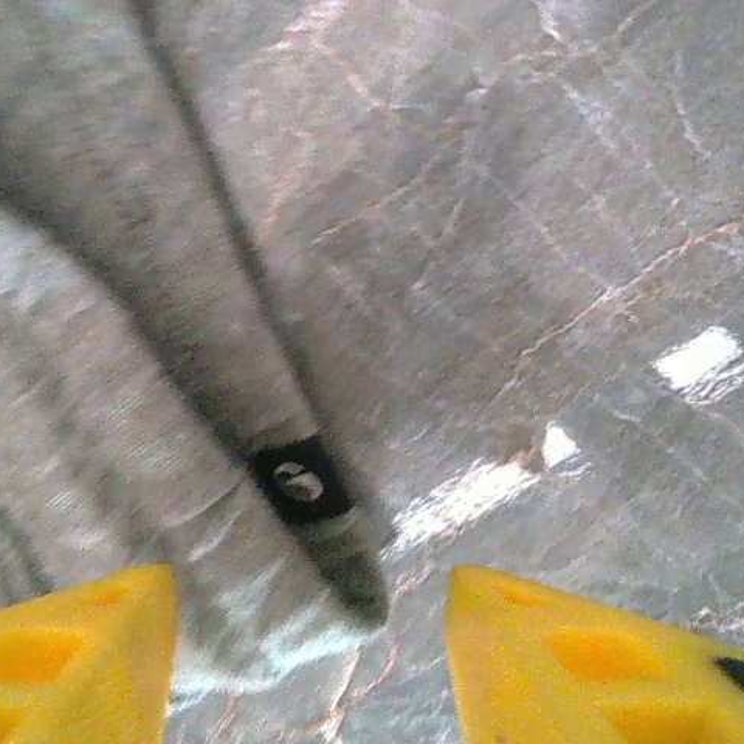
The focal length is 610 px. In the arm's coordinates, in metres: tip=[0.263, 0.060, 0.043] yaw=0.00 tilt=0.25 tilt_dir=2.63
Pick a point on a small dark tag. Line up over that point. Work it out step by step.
Small dark tag: pixel (299, 481)
Spot straight below the gripper: (345, 496)
Gap right in the picture: about -0.009 m
Gap up in the picture: about 0.004 m
Picture right, in the arm's axes = (cos(yaw), sin(yaw)) = (cos(0.00), sin(0.00)) = (1.000, 0.000)
Picture up, in the arm's axes = (-sin(yaw), cos(yaw)) = (0.000, 1.000)
Move = gap right * picture right + gap up * picture up = -0.009 * (1.000, 0.000) + 0.004 * (0.000, 1.000) = (-0.009, 0.004) m
New position = tip + move = (0.263, 0.060) + (-0.009, 0.004) = (0.254, 0.064) m
Distance to move = sqrt((-0.009)^2 + 0.004^2) = 0.010 m
Lined up to begin with (within 0.02 m)? 0.010 < 0.02, so yes
